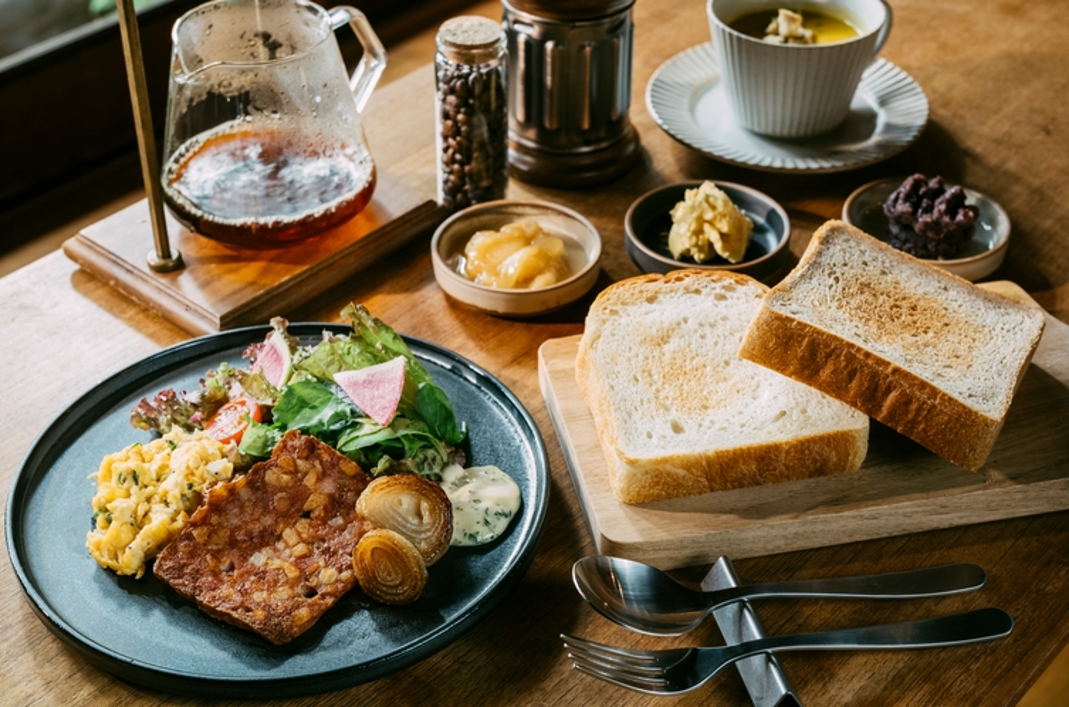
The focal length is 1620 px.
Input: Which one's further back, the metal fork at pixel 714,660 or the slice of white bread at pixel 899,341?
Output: slice of white bread
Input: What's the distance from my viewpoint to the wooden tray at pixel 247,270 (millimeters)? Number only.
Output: 833
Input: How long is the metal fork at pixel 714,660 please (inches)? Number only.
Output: 6.7
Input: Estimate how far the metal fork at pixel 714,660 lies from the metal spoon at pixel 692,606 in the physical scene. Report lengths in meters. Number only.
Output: 0.029
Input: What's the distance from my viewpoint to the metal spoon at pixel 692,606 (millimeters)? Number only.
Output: 654
